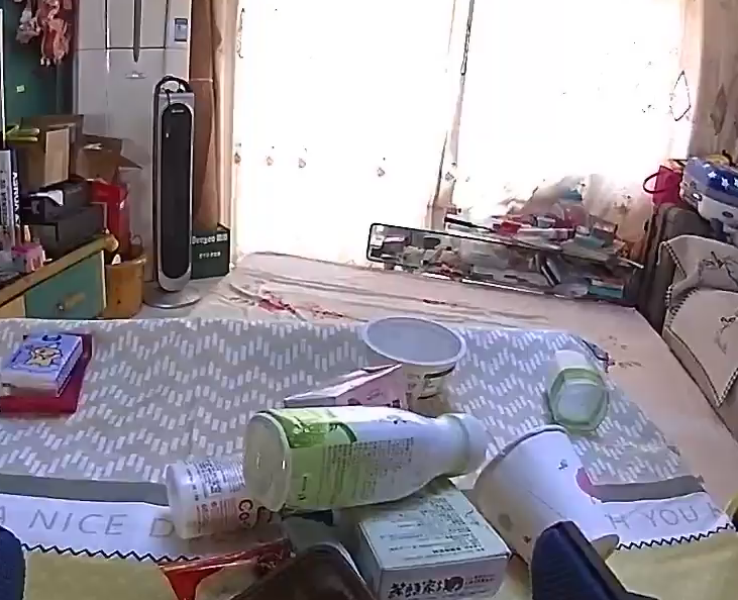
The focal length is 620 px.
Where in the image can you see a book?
[44,370]

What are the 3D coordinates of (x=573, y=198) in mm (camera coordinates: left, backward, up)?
(-1022, -2947, 510)

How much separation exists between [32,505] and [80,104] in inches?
97.02

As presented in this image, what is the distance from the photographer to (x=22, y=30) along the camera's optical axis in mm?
2009

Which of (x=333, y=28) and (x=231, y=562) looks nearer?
(x=231, y=562)

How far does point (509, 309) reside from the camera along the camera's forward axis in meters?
2.451

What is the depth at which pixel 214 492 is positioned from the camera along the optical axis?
13.42 inches

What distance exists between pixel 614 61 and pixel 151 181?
7.336 feet

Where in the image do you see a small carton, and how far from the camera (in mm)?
[436, 557], 307 mm

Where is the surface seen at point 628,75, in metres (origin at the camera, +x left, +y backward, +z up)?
(-1.300, -2.738, 1.110)

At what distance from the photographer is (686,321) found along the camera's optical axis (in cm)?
210.4

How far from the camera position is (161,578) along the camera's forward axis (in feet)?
1.037

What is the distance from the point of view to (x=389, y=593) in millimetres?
293

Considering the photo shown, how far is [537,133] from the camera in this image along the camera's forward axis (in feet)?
9.465

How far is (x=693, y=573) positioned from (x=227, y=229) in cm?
280.9

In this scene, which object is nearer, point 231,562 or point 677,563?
point 231,562

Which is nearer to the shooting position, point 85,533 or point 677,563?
point 85,533

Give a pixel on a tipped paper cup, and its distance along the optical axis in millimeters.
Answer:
(542, 486), 361 millimeters

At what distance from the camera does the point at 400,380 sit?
488 millimetres

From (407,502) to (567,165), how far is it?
284.9cm

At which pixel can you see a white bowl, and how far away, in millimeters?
(416,350), 556 millimeters
